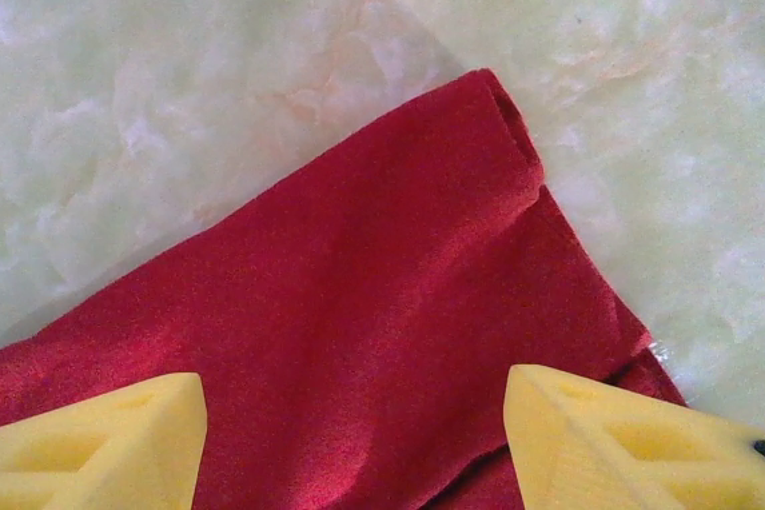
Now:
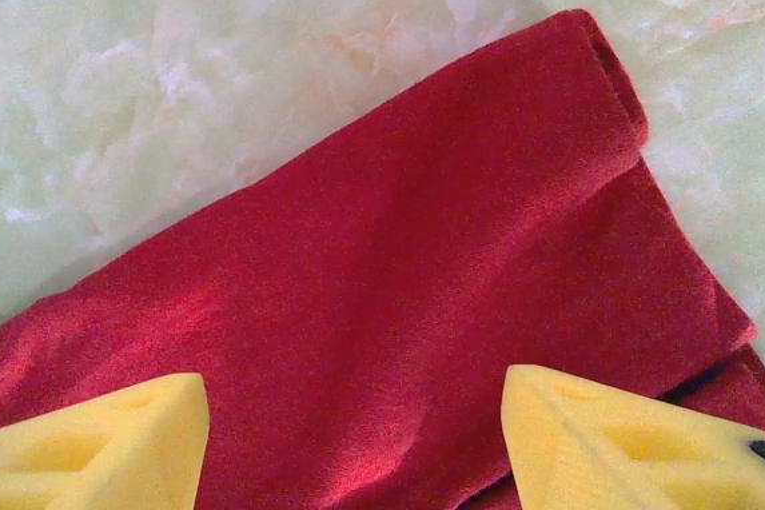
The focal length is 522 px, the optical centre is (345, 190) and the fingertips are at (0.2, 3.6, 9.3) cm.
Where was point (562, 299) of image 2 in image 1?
[489, 319]
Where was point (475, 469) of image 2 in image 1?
[425, 481]
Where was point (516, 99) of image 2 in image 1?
[437, 145]
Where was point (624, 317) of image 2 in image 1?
[542, 332]
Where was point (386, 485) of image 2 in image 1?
[342, 503]
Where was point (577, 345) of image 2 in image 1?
[505, 359]
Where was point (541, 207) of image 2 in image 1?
[465, 239]
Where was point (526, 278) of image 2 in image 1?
[457, 301]
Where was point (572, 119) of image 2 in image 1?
[482, 162]
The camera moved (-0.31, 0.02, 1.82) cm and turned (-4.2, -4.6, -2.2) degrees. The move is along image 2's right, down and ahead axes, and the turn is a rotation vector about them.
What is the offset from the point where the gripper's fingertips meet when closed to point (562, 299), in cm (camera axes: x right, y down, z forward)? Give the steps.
Same point in image 1: (489, 319)
Lens distortion: small
With the camera's turn undone = (489, 319) rotated by (4.2, 4.6, 2.2) degrees = (528, 288)
Parallax in x = 528 - 562 = -34 px
Pixels from centre = 528 - 345 = 183 px
Depth = (focal length * move right - pixels from centre * move ahead) / parallax = (522 * (-0.31) - 183 * 1.82) / (-34) = (-161.82 - 333.06) / (-34) = -494.88 / (-34) = 14.6 cm
Right of the camera = (x - centre x) * depth / focal length = (562 - 345) * 14.6 / 522 = 6.1 cm
Down from the camera = (y - centre y) * depth / focal length = (299 - 190) * 14.6 / 522 = 3.0 cm
Offset = (right, down, depth) - fingertips = (6.1, 3.0, 14.6) - (0.2, 3.6, 9.3) = (5.9, -0.6, 5.3) cm
Between the fingers? no
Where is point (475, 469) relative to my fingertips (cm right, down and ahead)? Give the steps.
Same point in image 1: (425, 481)
Lens distortion: small
With the camera's turn undone = (425, 481) rotated by (4.2, 4.6, 2.2) degrees = (454, 440)
Parallax in y = 440 - 469 = -29 px
Pixels from centre = 440 - 190 = 250 px
Depth = (focal length * move down - pixels from centre * move ahead) / parallax = (522 * 0.02 - 250 * 1.82) / (-29) = (10.44 - 455) / (-29) = -444.56 / (-29) = 15.3 cm
Right of the camera ~ 3.9 cm
Down from the camera ~ 8.3 cm
Offset = (right, down, depth) - fingertips = (3.9, 8.3, 15.3) - (0.2, 3.6, 9.3) = (3.7, 4.7, 6.0) cm
Between the fingers? no
